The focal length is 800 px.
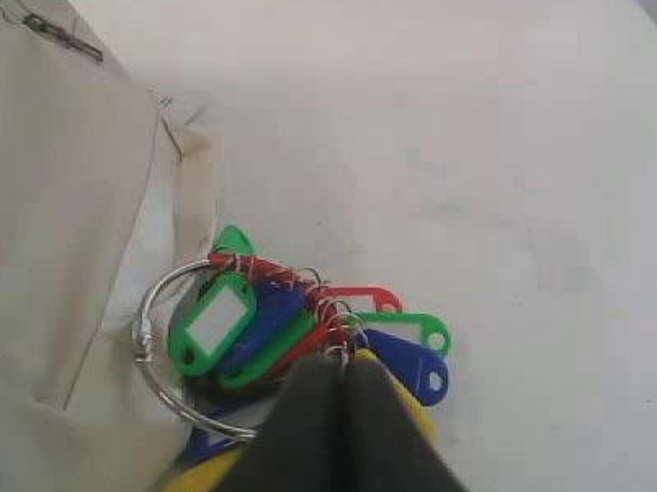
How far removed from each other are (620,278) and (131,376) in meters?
0.219

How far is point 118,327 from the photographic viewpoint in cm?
32.4

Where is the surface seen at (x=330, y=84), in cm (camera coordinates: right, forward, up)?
(0.2, 53.1, 10.8)

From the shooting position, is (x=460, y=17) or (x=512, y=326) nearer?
(x=512, y=326)

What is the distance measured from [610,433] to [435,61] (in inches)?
12.53

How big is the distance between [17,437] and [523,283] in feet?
0.721

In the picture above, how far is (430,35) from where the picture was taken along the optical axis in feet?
1.917

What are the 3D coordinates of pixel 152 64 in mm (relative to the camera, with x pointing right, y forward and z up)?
(-123, 562, 127)

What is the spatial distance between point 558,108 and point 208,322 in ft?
0.912

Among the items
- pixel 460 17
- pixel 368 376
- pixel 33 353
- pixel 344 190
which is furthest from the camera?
pixel 460 17

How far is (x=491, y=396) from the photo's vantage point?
0.318 m

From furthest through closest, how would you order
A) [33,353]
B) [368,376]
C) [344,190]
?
[344,190]
[33,353]
[368,376]

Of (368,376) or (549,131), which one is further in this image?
(549,131)

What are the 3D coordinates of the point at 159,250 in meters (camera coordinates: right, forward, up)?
(-0.077, 0.371, -0.002)

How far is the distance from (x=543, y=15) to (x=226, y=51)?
0.789ft

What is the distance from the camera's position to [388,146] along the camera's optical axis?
18.37 inches

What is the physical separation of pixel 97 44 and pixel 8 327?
0.203 meters

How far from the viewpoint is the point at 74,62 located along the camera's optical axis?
1.300 ft

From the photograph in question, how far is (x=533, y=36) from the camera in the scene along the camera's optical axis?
575 millimetres

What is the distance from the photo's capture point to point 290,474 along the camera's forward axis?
8.5 cm

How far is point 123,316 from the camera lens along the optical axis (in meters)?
0.329

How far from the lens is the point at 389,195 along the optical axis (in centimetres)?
42.9

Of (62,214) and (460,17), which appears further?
(460,17)
